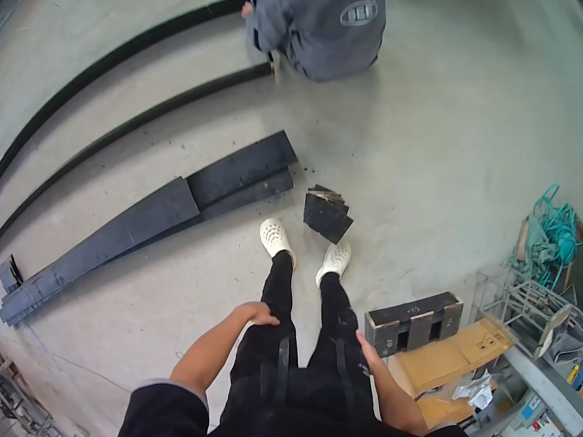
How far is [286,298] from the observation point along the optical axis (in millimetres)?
895

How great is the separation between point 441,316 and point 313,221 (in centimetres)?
99.5

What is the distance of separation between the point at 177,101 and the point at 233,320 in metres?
1.043

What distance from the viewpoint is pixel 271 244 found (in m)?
1.165

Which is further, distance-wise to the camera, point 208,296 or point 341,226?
point 208,296

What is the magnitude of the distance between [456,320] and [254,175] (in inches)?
57.04

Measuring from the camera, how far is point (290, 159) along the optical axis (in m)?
1.037

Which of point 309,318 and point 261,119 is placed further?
point 309,318

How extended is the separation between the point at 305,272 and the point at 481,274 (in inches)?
47.49

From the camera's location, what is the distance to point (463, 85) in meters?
1.136

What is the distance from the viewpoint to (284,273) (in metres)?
1.003

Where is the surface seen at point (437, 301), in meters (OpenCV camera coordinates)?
(0.862, 0.483, 1.231)

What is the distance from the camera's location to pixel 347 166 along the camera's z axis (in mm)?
1169

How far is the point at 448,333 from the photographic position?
1237 mm

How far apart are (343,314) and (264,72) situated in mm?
1088

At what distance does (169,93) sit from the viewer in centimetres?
103.4

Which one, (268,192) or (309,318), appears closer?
(268,192)

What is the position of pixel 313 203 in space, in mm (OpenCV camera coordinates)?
(92, -62, 1045)

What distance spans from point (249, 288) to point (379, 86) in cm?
130.0

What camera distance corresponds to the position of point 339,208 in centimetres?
102.3

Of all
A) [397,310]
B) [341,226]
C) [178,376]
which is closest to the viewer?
[178,376]

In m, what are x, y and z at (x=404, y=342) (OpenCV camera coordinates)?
(0.663, 0.726, 1.233)

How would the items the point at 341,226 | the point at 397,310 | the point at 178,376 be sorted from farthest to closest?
the point at 397,310, the point at 341,226, the point at 178,376
